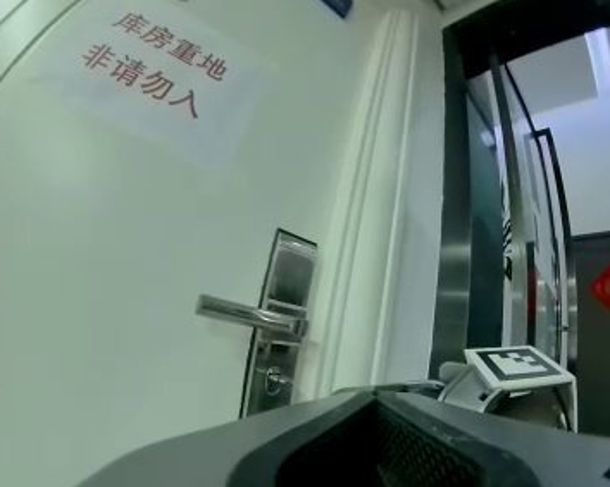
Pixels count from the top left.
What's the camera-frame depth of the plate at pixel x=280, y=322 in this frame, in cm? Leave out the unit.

30.1

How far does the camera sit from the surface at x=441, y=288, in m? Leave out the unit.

0.536

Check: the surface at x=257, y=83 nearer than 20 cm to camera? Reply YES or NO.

NO

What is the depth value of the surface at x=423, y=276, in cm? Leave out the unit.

51.7

